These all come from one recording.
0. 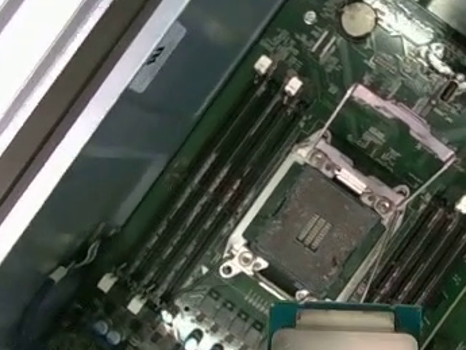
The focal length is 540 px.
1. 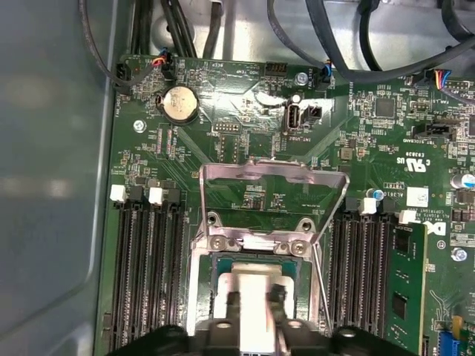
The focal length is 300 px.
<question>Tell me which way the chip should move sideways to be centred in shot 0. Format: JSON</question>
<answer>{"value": "left"}</answer>
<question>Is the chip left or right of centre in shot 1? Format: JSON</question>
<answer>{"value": "right"}</answer>
